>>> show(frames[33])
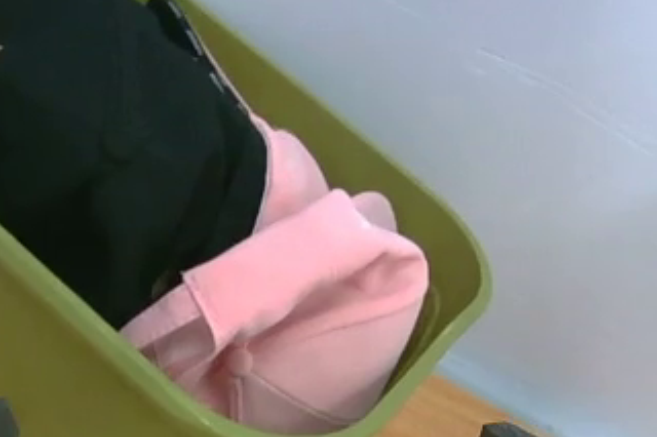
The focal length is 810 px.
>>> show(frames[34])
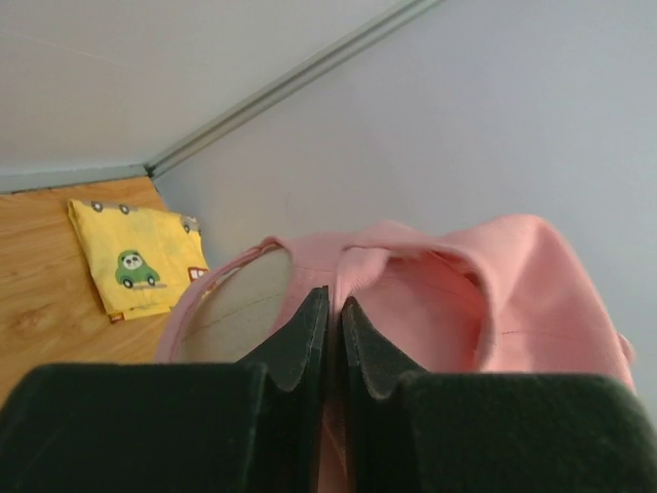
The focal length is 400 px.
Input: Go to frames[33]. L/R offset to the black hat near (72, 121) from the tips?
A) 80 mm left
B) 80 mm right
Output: A)
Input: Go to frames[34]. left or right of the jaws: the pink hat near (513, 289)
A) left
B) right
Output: B)
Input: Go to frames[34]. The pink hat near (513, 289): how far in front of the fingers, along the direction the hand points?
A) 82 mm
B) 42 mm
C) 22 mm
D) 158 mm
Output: C)
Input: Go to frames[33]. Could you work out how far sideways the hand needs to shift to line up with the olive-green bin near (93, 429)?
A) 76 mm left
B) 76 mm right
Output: A)
